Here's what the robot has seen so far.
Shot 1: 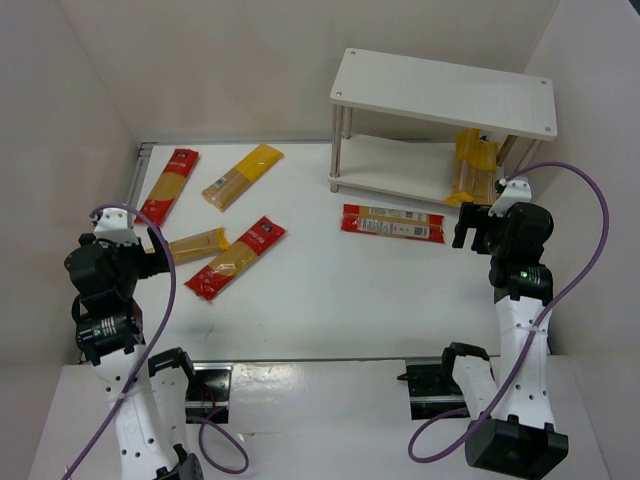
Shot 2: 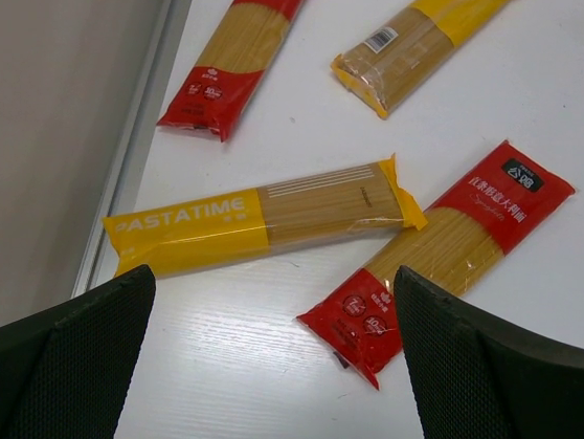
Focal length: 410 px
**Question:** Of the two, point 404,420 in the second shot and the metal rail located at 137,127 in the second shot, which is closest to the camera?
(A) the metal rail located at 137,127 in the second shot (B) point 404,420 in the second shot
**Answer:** (B) point 404,420 in the second shot

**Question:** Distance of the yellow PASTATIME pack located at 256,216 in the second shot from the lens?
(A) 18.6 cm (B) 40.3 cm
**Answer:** (B) 40.3 cm

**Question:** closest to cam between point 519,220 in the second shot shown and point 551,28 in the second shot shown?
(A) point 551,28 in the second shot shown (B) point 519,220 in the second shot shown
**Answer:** (B) point 519,220 in the second shot shown

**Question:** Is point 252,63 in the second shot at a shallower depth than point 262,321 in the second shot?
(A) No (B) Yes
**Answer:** (A) No

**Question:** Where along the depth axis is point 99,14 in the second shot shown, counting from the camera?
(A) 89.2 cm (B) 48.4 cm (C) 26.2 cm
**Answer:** (B) 48.4 cm

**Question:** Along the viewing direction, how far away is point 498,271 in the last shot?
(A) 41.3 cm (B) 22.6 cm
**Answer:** (A) 41.3 cm

